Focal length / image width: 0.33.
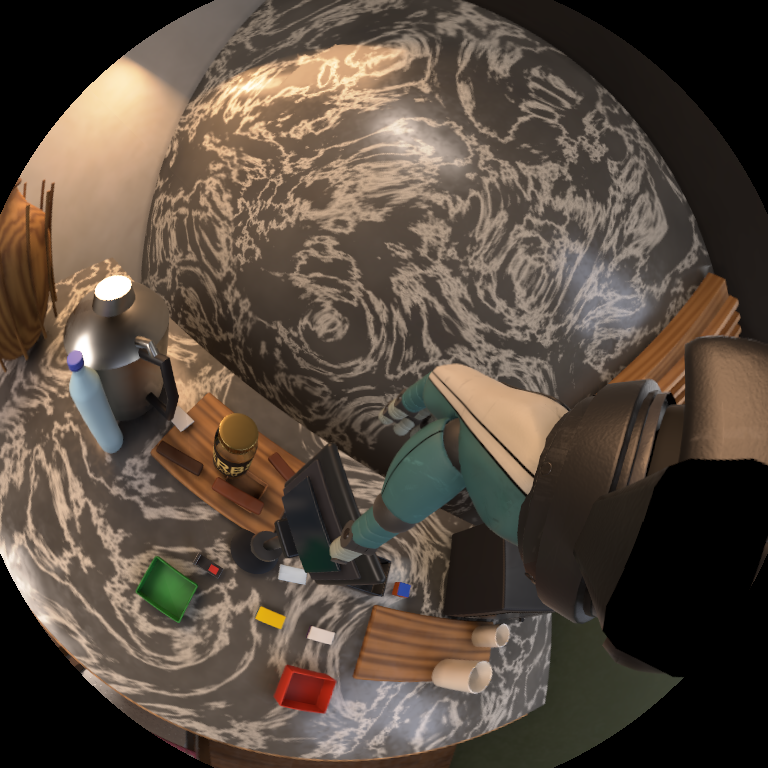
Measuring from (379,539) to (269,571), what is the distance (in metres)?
0.506

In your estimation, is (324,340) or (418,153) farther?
(324,340)

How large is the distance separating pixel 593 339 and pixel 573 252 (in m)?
0.374

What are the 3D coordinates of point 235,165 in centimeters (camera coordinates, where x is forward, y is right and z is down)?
(67.0, -64.8, -95.4)

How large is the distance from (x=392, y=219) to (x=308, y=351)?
2.256ft

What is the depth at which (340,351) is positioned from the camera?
1101 mm

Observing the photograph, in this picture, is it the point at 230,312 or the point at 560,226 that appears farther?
the point at 230,312

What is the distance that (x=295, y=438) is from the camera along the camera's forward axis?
669 millimetres

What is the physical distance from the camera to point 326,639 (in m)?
0.339

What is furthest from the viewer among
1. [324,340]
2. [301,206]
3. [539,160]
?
[324,340]

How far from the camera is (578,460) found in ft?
0.119

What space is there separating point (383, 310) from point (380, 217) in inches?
14.12

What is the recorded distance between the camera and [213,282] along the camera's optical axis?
1.026m

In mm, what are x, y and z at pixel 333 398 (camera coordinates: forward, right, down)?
(1267, -257, 74)

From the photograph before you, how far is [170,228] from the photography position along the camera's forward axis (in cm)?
87.0

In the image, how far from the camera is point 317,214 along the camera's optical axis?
0.780 m

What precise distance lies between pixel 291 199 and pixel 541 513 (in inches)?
43.42

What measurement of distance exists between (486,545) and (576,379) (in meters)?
0.805

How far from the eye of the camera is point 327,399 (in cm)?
128.1

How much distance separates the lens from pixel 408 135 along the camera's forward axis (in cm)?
55.4

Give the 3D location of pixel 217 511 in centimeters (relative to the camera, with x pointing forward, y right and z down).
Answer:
(41.9, -36.3, 27.8)

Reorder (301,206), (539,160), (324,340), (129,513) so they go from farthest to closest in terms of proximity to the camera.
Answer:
(324,340) → (301,206) → (539,160) → (129,513)

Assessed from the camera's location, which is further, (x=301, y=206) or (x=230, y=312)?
(x=230, y=312)
